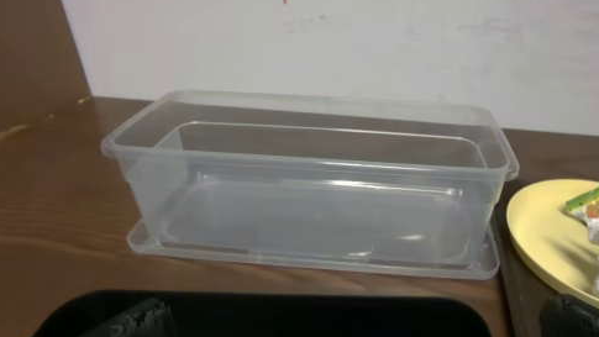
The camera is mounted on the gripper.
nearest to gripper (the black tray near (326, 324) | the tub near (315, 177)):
The black tray
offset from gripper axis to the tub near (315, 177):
Left 0.030 m, then down 0.065 m
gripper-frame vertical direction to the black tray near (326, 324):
Down
